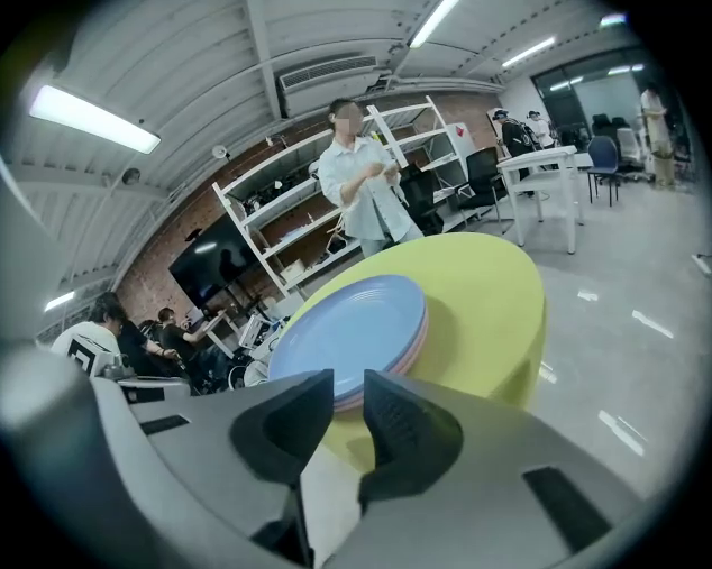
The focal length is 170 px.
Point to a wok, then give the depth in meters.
Not in view.

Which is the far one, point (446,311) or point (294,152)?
Point (294,152).

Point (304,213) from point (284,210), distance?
0.28 metres.

